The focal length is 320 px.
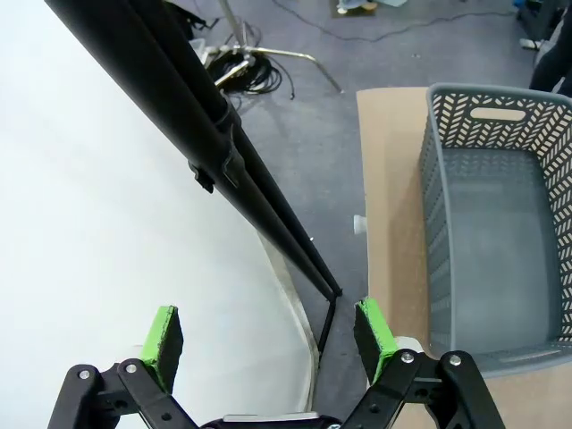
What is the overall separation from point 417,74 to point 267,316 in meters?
1.425

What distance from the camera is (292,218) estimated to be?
0.416m

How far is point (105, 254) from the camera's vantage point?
0.361m

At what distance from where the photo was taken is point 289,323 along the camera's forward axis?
1.067 meters

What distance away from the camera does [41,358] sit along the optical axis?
19.7 cm

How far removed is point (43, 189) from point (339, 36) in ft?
6.121

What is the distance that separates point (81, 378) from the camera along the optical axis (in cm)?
7.9

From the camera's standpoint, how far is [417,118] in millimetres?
442

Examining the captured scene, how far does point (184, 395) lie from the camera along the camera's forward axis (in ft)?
1.209

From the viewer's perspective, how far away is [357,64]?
1.610 meters

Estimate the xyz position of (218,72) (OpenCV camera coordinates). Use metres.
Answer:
(-0.395, -0.858, 1.784)

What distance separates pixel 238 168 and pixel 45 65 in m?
0.444

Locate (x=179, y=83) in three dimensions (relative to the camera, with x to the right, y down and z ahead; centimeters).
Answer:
(-5.1, -6.5, 14.3)

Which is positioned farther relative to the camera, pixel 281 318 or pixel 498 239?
pixel 281 318

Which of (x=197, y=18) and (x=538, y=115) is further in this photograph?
(x=197, y=18)

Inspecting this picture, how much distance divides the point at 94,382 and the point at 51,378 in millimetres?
200

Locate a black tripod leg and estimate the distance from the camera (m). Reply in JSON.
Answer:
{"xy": [180, 99], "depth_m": 0.147}

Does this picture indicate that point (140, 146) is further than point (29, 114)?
Yes
